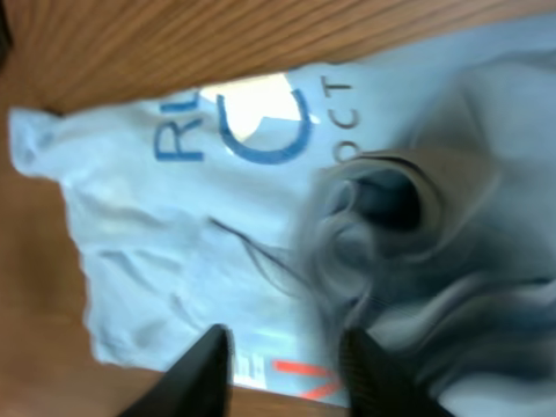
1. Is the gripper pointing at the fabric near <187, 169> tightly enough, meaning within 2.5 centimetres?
No
